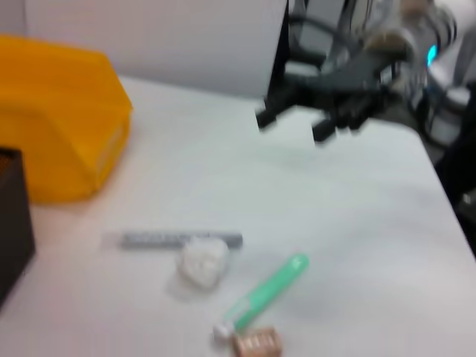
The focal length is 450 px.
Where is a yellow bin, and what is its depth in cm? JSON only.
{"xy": [67, 108], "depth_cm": 51.3}
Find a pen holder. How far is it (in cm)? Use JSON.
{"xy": [17, 242], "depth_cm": 34.8}
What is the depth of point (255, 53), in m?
0.759
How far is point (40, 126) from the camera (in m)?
0.391
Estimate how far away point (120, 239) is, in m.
0.417
